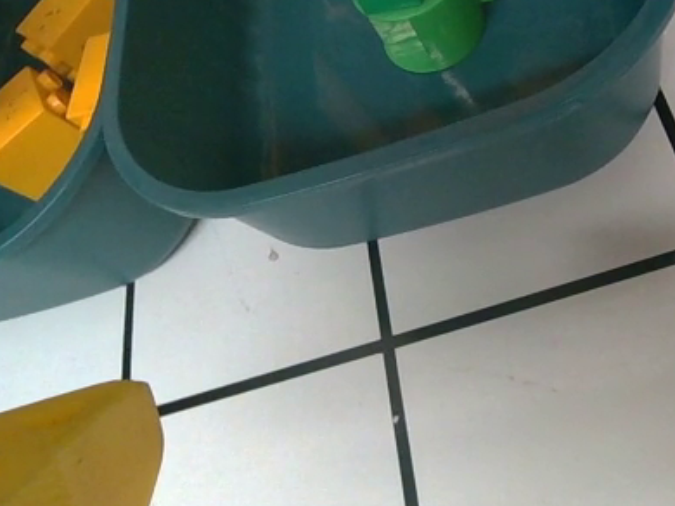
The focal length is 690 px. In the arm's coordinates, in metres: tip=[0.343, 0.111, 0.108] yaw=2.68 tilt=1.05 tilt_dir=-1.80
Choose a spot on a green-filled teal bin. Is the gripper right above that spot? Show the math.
Green-filled teal bin: pixel (263, 111)
Going straight down, the gripper lands at: (585, 482)
Gap right in the image ≈ -0.099 m
Gap up in the image ≈ 0.129 m
Image right, in the arm's axes = (cos(yaw), sin(yaw)) = (cos(2.68), sin(2.68)) = (-0.895, 0.445)
Image up, in the arm's axes = (-sin(yaw), cos(yaw)) = (-0.445, -0.895)
Move = gap right · image right + gap up · image up = -0.099 · (-0.895, 0.445) + 0.129 · (-0.445, -0.895) = (0.031, -0.160) m
Goal = tip + move = (0.343, 0.111) + (0.031, -0.160) = (0.374, -0.049) m
Length of the move = √(0.031² + (-0.160)²) = 0.163 m
Lined up (within 0.02 m)? 0.163 ≥ 0.02, so no
